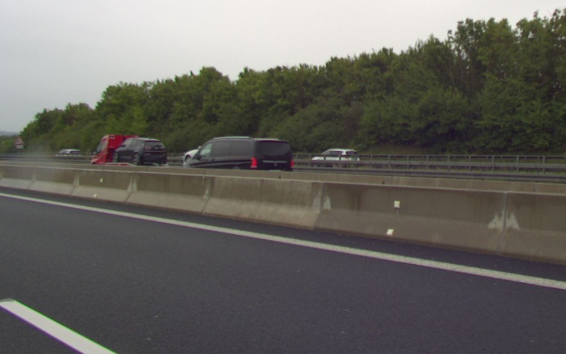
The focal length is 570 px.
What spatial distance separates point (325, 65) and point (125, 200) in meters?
63.1

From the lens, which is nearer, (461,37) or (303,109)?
(461,37)

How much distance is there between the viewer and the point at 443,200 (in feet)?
25.8

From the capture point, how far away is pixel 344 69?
71.1 metres

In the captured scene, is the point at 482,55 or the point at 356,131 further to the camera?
the point at 356,131

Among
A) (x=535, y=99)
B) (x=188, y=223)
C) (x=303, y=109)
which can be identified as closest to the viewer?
(x=188, y=223)

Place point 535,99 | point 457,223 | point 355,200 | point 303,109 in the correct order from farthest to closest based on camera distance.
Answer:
point 303,109
point 535,99
point 355,200
point 457,223

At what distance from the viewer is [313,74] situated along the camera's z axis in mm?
72450

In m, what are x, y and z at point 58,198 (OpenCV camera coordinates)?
(-6.55, 0.57, 18.35)

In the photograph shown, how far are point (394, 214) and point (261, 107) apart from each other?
69.0 meters

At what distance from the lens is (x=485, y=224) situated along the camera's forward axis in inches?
287

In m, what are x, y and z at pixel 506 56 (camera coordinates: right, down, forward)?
(19.89, -10.37, 47.59)

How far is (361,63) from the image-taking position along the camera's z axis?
225 feet

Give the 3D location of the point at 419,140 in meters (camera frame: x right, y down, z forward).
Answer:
(12.86, -3.34, 51.77)

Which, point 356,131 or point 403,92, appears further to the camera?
point 356,131

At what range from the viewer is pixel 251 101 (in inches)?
3080

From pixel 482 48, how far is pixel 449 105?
7376mm

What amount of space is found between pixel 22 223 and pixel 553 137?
40507 millimetres

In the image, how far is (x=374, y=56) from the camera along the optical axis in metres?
67.0

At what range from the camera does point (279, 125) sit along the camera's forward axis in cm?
7222

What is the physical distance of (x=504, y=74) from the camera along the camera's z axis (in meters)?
50.0

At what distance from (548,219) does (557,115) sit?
4091 cm

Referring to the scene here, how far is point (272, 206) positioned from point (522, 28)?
45.8 metres
